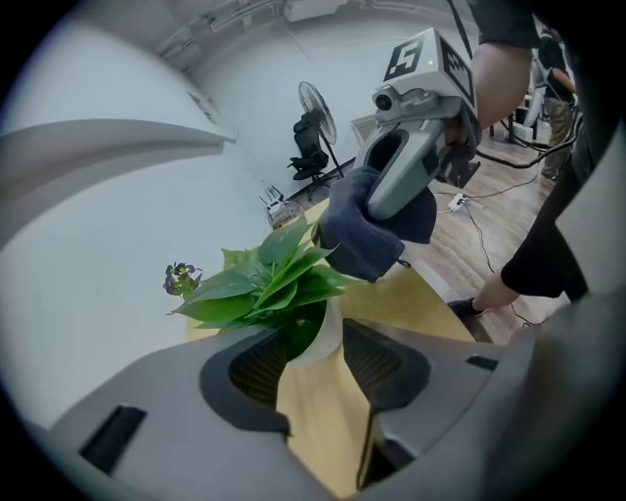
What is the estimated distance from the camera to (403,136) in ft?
0.323

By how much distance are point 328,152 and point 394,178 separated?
2.864 meters

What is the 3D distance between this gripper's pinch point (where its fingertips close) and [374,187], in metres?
0.112

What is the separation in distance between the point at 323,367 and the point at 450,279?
999 mm

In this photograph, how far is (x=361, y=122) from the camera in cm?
220.5

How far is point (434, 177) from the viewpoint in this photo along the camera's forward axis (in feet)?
0.308

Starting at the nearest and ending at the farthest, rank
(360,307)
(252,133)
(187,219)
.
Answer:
(360,307) → (187,219) → (252,133)

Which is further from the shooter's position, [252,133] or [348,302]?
[252,133]

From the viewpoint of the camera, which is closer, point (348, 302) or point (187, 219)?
point (348, 302)

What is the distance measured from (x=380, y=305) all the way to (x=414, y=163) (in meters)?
0.168

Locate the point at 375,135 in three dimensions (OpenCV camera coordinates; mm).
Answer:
(69, -128, 134)

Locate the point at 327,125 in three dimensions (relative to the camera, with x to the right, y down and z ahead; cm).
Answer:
(18.3, -170.2, 166.9)

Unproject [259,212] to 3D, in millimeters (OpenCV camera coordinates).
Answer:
(-675, -461, 1750)

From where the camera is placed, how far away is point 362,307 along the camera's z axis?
190 mm

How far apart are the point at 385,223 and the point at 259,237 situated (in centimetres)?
138.1

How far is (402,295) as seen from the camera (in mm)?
174

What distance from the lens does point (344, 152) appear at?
2556 mm

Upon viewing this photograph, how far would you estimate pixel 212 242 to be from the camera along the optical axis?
0.722 m

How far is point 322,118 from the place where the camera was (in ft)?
5.226

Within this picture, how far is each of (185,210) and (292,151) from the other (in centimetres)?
244.9

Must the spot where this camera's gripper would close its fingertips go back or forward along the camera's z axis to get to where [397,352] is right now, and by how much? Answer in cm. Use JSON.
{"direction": "back", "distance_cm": 6.1}

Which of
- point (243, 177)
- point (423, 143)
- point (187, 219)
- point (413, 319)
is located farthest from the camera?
point (243, 177)

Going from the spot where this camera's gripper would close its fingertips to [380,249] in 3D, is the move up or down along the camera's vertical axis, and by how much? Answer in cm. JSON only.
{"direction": "up", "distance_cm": 5.4}

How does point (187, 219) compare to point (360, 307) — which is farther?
point (187, 219)

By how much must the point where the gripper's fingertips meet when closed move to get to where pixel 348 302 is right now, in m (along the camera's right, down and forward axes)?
(0.043, 0.024, 0.094)

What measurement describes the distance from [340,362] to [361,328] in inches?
4.75

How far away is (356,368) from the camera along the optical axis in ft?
0.254
